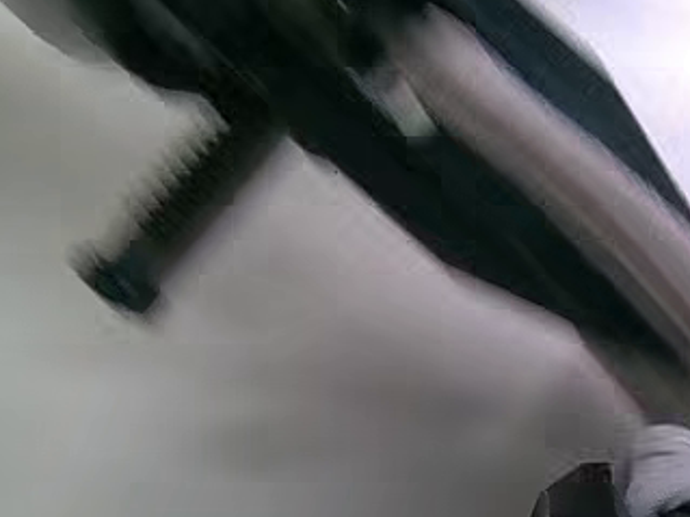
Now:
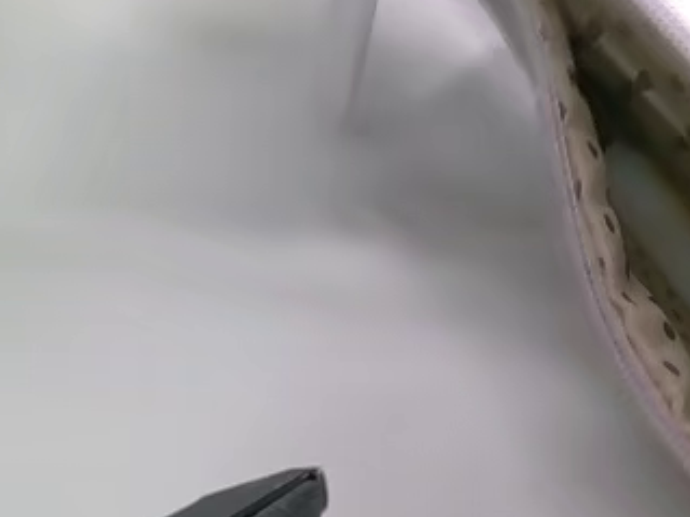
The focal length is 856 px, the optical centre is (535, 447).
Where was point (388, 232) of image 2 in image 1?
out of view
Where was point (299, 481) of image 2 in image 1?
on the gripper
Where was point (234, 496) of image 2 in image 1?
on the gripper
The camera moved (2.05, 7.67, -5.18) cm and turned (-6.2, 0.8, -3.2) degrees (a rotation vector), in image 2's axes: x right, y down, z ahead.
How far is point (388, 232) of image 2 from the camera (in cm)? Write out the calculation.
Same point in image 1: out of view, so can't triangulate
Depth by eye: about 21.3 cm
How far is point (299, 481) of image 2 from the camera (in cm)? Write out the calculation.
Same point in image 1: it moves with the camera, so can't triangulate
Depth by eye: about 9.5 cm
